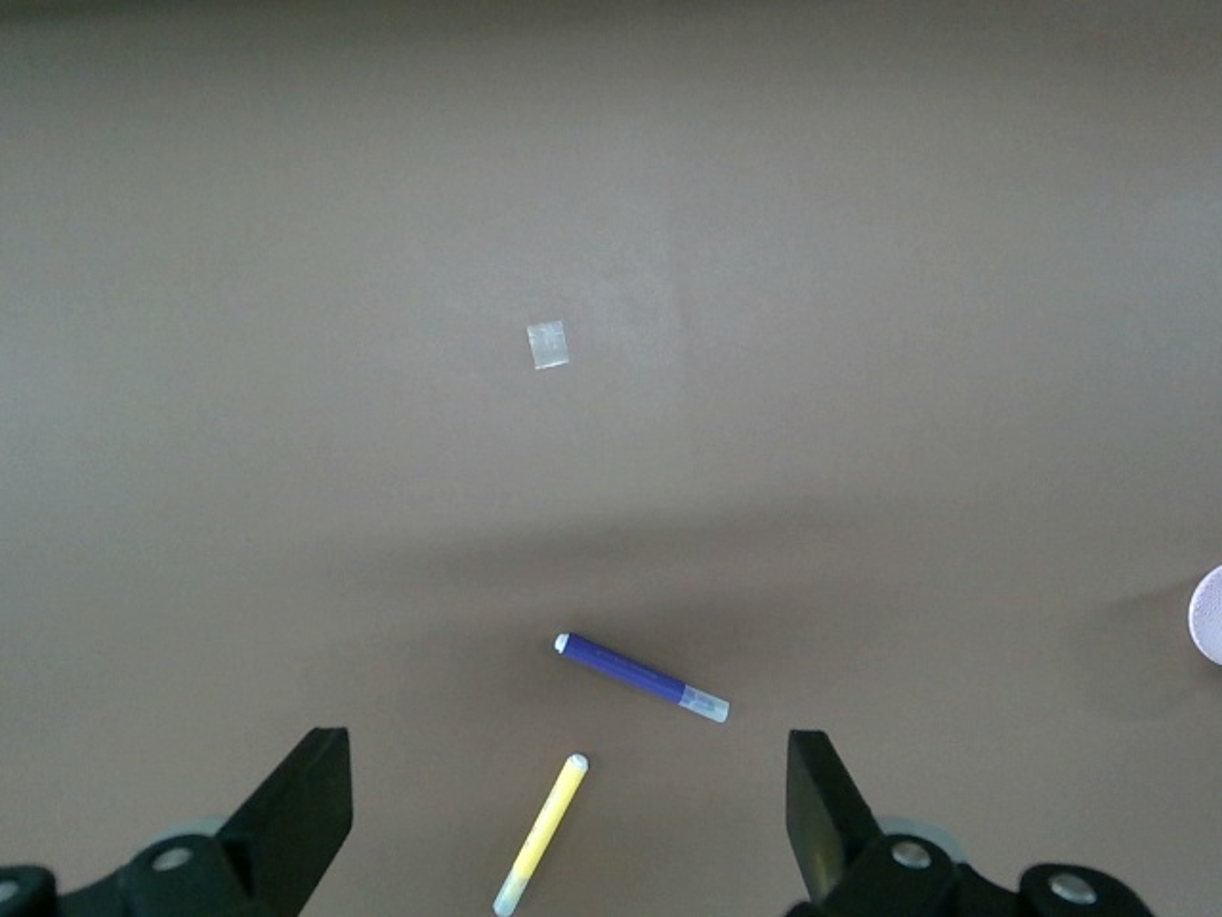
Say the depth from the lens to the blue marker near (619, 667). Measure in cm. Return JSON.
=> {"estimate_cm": 52.2}
